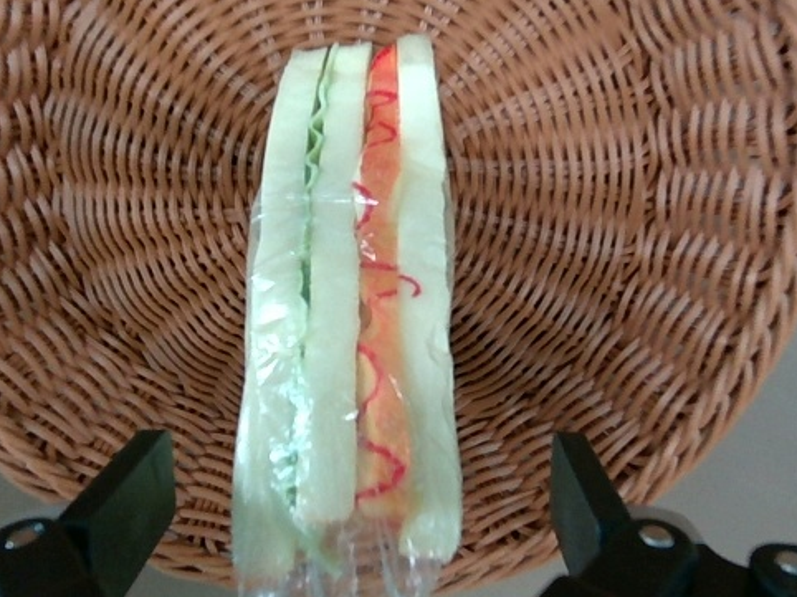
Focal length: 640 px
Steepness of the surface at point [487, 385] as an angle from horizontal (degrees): 2
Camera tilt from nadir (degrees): 21
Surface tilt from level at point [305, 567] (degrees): 19
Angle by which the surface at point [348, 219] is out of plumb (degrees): 50
